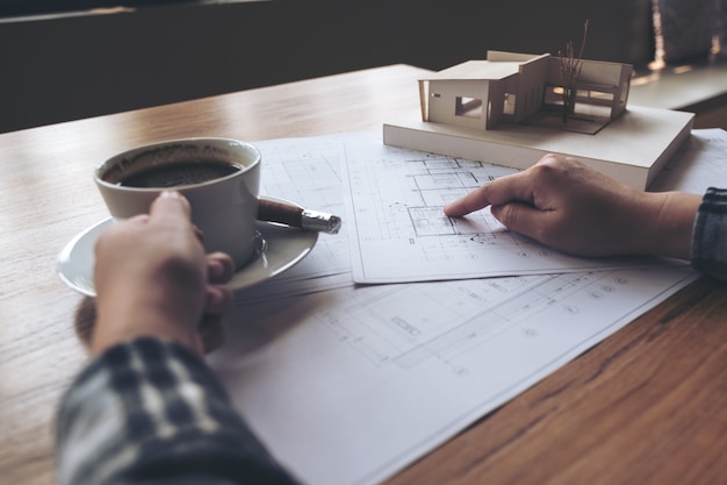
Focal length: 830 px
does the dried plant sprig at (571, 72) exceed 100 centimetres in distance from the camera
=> No.
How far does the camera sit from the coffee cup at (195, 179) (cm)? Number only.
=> 49.2
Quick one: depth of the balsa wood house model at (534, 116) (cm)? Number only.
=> 70.9
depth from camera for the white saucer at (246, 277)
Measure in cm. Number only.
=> 46.9
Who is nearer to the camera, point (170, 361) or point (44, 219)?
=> point (170, 361)
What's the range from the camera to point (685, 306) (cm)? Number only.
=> 46.4
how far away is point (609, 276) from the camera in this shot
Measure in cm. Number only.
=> 49.1
